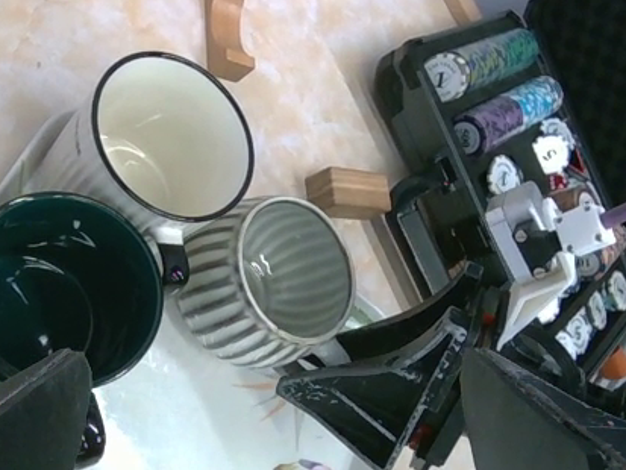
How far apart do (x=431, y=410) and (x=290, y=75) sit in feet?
0.983

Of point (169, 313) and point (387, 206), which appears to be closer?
point (169, 313)

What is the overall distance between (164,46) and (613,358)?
1.699 feet

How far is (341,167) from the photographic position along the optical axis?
539 millimetres

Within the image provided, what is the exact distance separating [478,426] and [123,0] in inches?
15.81

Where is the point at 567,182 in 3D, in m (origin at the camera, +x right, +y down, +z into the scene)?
(0.240, -0.048, 0.641)

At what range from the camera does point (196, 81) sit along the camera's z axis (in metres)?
0.347

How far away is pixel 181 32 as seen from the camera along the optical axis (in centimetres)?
46.9

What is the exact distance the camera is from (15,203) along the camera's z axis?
0.273 meters

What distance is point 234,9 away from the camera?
0.487 meters

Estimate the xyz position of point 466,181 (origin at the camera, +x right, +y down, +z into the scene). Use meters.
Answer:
(0.122, -0.042, 0.539)

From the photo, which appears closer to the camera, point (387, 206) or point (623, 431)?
point (623, 431)

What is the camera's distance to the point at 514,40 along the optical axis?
2.073 ft

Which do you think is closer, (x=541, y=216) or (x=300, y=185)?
(x=541, y=216)

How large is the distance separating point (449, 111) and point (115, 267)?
0.339 metres

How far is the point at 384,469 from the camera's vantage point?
1.157ft

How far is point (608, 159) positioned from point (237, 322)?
18.81 inches

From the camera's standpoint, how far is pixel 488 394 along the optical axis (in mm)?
131

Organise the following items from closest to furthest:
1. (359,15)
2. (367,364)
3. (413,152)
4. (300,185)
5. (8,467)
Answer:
(8,467) → (367,364) → (300,185) → (413,152) → (359,15)

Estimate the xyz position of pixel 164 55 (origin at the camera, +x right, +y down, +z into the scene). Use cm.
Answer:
(-7.5, -9.0, 33.2)

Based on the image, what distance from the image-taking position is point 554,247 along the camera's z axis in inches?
12.26

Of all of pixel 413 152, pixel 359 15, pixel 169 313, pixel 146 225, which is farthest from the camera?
pixel 359 15

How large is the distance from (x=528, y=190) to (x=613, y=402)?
0.107 meters
